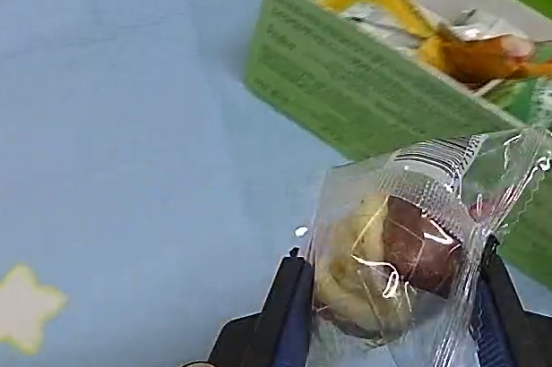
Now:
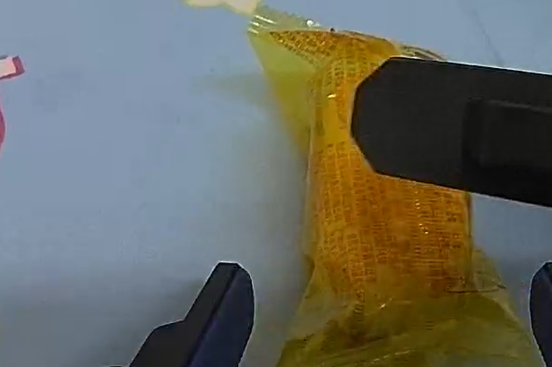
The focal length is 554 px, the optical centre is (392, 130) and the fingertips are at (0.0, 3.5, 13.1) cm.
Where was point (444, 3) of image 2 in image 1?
[252, 270]
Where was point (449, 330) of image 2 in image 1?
out of view
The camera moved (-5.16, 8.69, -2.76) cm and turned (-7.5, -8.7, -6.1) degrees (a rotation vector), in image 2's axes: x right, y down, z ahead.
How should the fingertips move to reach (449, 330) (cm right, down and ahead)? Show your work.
Same point in image 1: out of view, so can't triangulate
Depth by eye ≈ 13.0 cm
Right of the camera ≈ 1.4 cm
Down from the camera ≈ 5.0 cm
From the fingertips = (right, down, depth) - fingertips = (1.4, 5.0, 13.0) - (0.0, 3.5, 13.1) = (1.4, 1.5, -0.1) cm
Between the fingers? maybe
